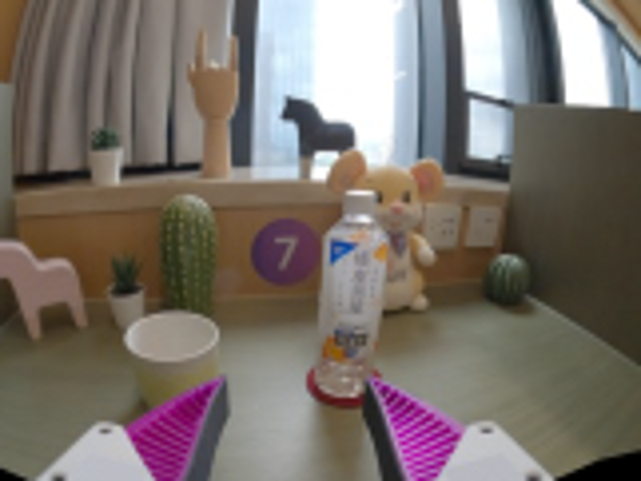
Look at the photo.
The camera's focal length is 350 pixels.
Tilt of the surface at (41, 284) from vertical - 0 deg
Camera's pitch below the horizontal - 15 deg
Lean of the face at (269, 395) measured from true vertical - 90 deg
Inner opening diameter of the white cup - 8.6 cm
